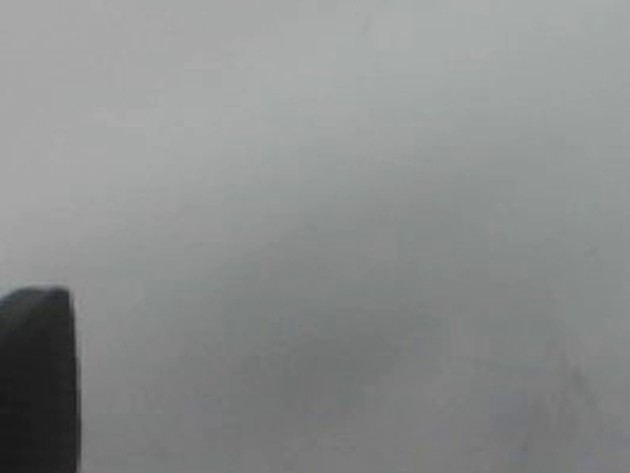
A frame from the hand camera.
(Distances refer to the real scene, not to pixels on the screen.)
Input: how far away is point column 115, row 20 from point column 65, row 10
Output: 1.0 cm
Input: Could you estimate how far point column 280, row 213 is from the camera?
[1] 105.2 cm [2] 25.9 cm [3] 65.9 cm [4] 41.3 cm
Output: 2
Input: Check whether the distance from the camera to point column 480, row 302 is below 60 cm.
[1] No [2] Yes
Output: 2
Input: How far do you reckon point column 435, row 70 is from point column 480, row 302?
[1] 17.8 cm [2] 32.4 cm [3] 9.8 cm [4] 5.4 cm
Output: 4
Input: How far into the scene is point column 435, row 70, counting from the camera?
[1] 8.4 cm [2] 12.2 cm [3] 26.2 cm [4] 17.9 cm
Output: 3
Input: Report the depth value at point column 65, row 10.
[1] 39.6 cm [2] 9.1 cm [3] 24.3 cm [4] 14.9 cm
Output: 3
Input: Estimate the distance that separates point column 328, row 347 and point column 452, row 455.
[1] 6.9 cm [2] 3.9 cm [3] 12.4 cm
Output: 2
